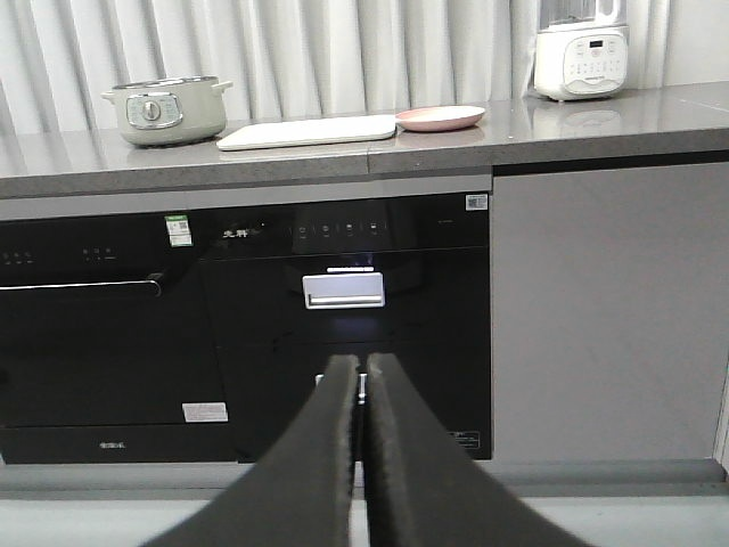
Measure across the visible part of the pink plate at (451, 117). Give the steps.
Physical size ≈ 17.3 cm
Endpoints: (398, 122), (482, 115)
Apparent size = √((482 - 398)² + (122 - 115)²) = 84 px
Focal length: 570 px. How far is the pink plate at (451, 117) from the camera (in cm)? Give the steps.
Distance = focal length · physical size / apparent size = 570 · 17.3 / 84 = 117.4 cm
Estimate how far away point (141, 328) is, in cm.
120.0
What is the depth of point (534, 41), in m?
1.517
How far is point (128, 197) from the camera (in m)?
1.116
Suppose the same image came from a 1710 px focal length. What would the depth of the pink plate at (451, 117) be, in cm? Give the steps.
Distance = focal length · physical size / apparent size = 1710 · 17.3 / 84 = 352.2 cm
